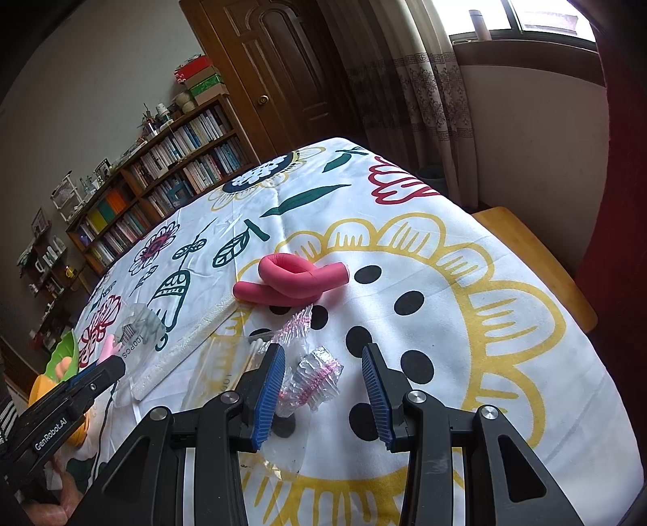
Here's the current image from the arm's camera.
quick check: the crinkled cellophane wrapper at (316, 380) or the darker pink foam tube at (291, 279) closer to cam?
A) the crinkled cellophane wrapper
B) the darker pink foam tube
A
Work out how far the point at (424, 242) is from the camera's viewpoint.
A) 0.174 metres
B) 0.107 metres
A
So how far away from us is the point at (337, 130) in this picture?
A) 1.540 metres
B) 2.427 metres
A
